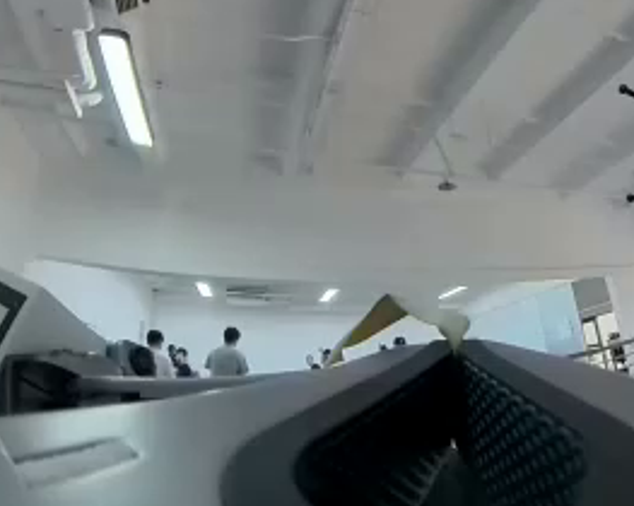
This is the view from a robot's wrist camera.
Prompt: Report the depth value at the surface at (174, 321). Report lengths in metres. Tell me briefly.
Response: Looking through the camera, the surface at (174, 321) is about 4.744 m away.

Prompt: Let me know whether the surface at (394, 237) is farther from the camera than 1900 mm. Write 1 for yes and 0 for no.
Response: 1

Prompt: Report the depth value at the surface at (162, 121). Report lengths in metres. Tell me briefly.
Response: Measured from the camera, the surface at (162, 121) is 3.575 m away.

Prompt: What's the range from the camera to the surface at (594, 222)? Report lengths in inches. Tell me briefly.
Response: From where the picture was taken, the surface at (594, 222) is about 178.1 in away.

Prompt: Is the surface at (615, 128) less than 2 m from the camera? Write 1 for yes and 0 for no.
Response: 0

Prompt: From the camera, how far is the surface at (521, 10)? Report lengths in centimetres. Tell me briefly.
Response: The estimated depth of the surface at (521, 10) from the camera is 202.5 cm.

